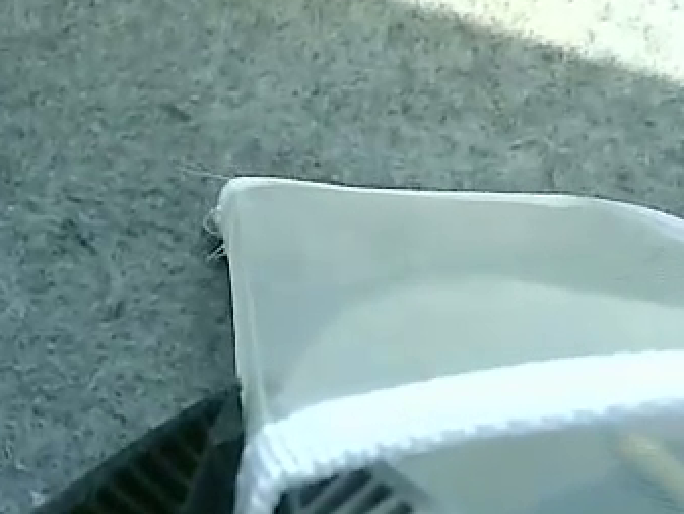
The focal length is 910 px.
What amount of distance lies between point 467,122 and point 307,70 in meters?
0.057

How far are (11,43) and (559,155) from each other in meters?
0.188

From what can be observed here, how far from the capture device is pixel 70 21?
30.6cm

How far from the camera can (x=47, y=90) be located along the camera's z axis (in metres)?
0.302

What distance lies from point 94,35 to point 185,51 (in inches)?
1.23

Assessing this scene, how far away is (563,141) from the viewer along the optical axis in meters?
0.317

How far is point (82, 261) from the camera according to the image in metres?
0.294

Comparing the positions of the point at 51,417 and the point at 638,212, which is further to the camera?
the point at 638,212

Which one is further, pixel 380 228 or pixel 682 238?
pixel 682 238

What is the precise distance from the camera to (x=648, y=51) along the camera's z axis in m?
0.324

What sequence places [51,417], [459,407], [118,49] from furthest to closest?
[118,49] → [51,417] → [459,407]

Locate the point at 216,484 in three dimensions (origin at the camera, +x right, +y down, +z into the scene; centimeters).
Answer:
(-1.7, 3.0, 12.1)

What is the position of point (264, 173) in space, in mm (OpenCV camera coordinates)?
(-26, -28, 305)

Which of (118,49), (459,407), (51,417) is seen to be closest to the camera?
(459,407)

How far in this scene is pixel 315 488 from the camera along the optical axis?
0.369 ft

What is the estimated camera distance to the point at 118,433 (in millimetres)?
287

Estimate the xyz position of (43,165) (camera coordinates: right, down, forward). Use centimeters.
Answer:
(-9.9, -3.0, 29.8)

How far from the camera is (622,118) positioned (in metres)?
0.320

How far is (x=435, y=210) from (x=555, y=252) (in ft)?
0.132

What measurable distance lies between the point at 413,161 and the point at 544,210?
4.6 cm

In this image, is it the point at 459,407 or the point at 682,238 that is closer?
the point at 459,407

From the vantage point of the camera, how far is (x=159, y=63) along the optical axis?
0.307 meters

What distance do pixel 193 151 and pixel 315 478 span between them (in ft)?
0.678
